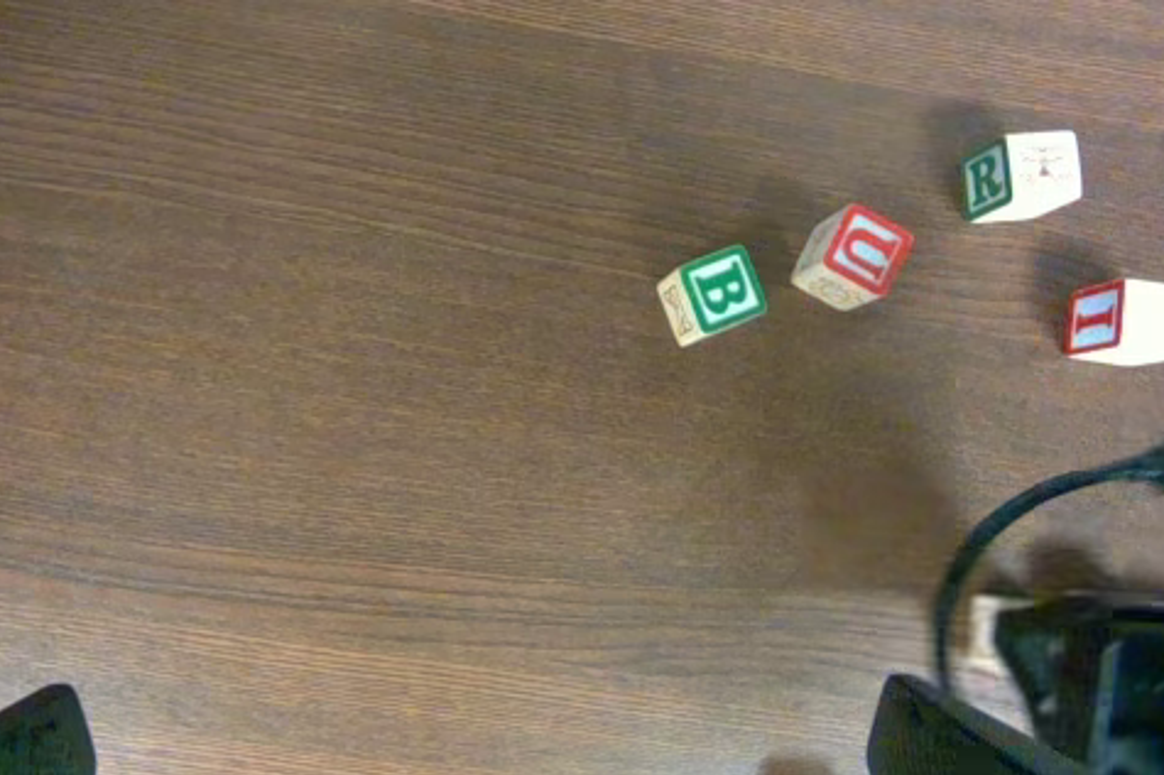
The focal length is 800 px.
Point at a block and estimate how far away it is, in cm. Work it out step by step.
Pixel: (1020, 170)
Edges: (1018, 133), (1025, 219)
Apparent size = sqrt((1025 - 1018)^2 + (219 - 133)^2) = 86 px
Physical size: about 3.5 cm
Distance = focal length * physical size / apparent size = 800 * 3.5 / 86 = 32.6 cm
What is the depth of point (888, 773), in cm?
9.3
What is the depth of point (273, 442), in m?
0.34
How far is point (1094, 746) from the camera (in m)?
0.23
